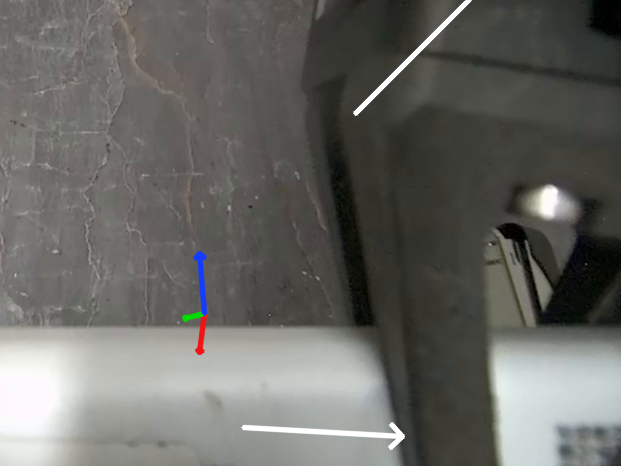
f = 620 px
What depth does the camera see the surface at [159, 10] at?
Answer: about 16.0 in
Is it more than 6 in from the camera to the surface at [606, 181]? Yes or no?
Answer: no
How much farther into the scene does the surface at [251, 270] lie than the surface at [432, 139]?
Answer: about 12.7 in
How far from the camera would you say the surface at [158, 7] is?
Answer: about 16.0 in
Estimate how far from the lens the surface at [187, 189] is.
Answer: about 15.4 in
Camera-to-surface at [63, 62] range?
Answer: about 13.9 in
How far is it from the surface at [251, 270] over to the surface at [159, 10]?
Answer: about 6.7 in
